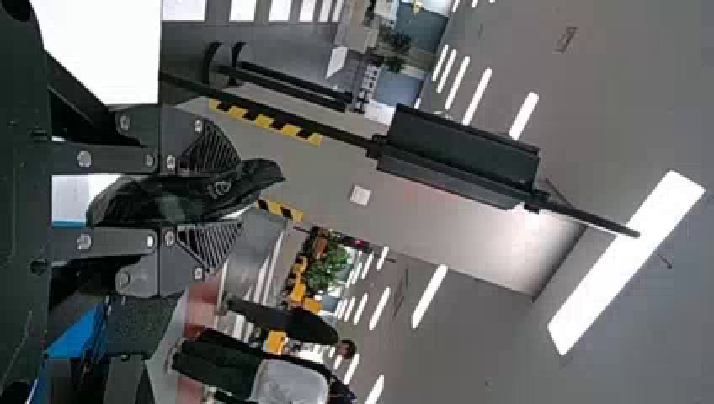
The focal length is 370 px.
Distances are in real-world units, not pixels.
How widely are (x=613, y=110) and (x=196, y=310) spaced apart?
3.96m

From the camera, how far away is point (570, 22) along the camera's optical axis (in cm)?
365.5

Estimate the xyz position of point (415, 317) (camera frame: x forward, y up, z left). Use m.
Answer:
(5.596, -1.808, -0.879)

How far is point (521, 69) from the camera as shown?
4.58 meters

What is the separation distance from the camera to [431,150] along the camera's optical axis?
1652mm

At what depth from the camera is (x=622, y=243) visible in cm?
210.2

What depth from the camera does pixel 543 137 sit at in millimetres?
3486

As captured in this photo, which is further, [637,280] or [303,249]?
[303,249]

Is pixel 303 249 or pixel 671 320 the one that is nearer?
pixel 671 320

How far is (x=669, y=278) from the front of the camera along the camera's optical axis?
176.1 centimetres

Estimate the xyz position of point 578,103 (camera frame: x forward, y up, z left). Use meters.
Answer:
(3.038, 0.812, -1.852)

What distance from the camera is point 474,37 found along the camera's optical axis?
25.939 feet

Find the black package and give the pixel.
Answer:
(181,199)

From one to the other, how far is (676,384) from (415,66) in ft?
33.15

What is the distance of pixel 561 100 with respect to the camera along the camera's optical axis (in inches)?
131.75

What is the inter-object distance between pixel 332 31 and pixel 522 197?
4.80m

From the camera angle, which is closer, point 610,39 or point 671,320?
point 671,320

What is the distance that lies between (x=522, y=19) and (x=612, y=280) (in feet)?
14.29
